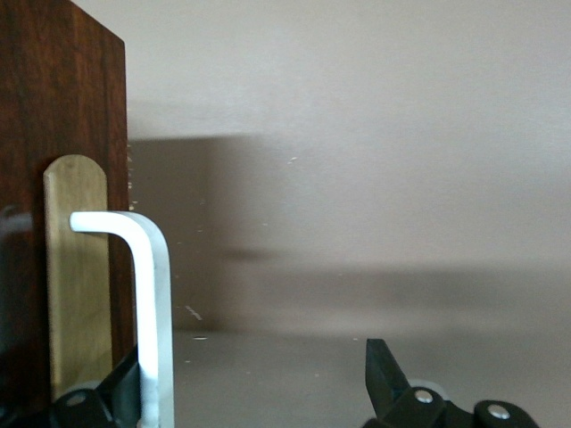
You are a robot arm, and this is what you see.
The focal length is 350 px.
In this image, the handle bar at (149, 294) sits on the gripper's left.
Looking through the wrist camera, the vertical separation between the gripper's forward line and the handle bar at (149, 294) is 0.039 metres up.
